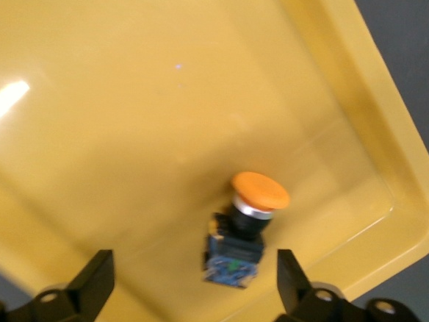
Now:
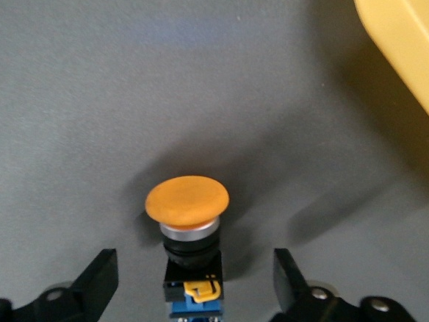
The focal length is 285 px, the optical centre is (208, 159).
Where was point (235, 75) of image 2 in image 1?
out of view
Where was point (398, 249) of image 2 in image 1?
out of view
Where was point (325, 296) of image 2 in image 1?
on the gripper
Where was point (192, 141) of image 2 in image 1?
out of view
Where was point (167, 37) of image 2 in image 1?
out of view
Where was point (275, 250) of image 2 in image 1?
on the gripper
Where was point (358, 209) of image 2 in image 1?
out of view
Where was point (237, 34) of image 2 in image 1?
out of view
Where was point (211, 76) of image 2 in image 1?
out of view
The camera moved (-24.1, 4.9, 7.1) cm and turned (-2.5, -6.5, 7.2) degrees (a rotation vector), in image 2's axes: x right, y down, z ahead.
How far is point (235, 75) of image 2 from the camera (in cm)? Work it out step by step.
In image 1: out of view, so can't triangulate
Depth by eye ≈ 13.1 cm
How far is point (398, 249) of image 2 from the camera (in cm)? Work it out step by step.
In image 1: out of view, so can't triangulate
Depth by eye ≈ 17.0 cm
